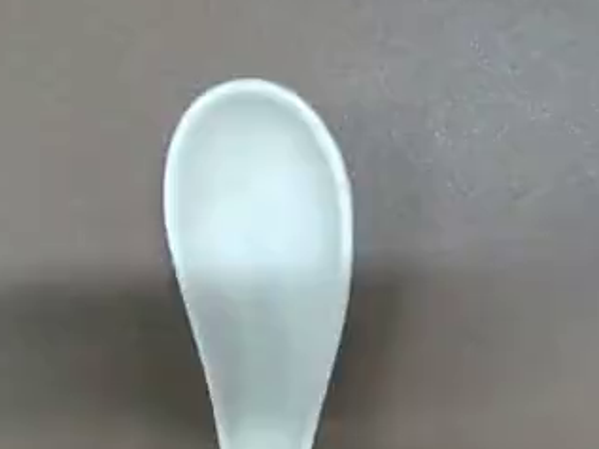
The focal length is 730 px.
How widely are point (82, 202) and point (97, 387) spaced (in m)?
0.039

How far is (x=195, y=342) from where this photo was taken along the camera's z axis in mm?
152

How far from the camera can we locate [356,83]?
150 millimetres

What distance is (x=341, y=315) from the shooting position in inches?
5.60

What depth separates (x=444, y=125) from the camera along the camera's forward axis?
149 millimetres

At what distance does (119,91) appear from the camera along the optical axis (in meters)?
0.153

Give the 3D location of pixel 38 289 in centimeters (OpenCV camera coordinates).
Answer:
(-5.5, 1.4, 15.4)

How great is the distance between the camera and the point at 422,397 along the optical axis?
0.150 m

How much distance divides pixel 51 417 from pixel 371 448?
0.223ft

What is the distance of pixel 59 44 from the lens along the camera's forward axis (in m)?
0.154

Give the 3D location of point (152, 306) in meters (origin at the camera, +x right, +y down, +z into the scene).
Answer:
(-0.031, 0.017, 0.153)

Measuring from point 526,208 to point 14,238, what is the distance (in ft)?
0.349

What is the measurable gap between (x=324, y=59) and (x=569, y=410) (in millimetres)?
88

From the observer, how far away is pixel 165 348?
153 millimetres

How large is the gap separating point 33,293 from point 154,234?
2.9cm

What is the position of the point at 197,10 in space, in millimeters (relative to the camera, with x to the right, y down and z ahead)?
(-21, -44, 152)

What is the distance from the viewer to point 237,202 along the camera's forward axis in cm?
14.2
